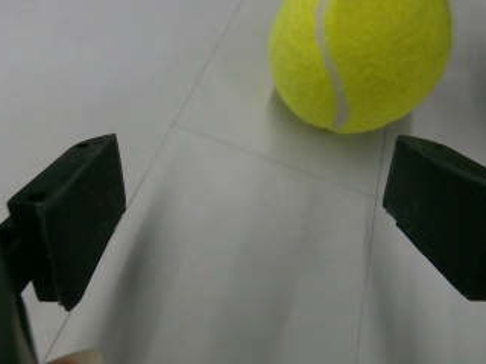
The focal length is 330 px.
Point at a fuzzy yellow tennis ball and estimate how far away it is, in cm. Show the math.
Location: (360, 50)
Edge pixels: (271, 66), (444, 66)
Apparent size = 444 − 271 = 173 px
Physical size ≈ 6.0 cm
Depth = focal length × physical size ÷ apparent size = 330 × 6.0 ÷ 173 = 11.4 cm
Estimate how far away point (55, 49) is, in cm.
15.8
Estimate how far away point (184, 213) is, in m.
0.126
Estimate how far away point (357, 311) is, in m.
0.117
